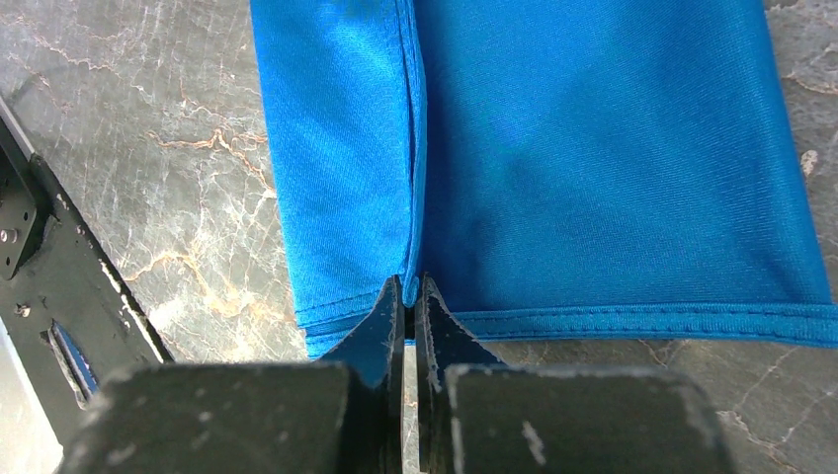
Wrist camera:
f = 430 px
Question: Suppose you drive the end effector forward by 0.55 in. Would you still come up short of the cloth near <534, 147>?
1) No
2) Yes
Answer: 2

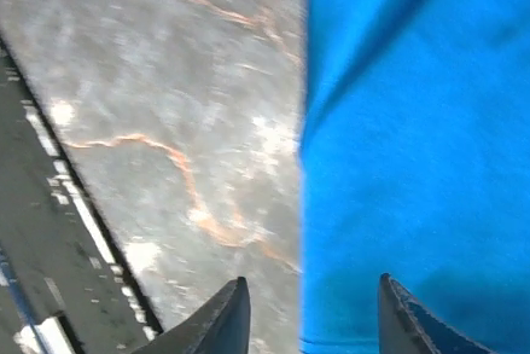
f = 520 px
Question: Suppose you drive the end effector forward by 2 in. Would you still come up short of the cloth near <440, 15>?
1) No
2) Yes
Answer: 2

